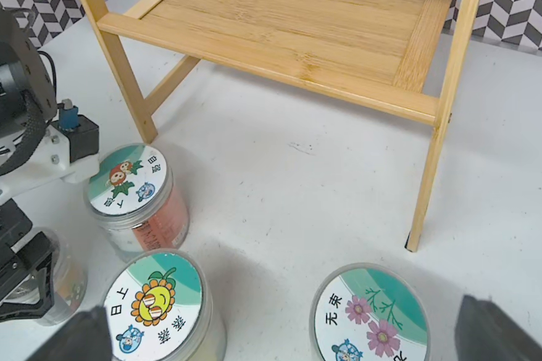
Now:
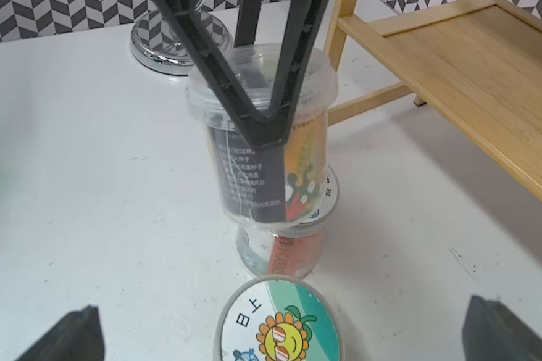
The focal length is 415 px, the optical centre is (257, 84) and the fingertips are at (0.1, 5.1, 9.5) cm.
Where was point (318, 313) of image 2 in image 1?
[176, 263]
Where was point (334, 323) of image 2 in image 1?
[192, 261]
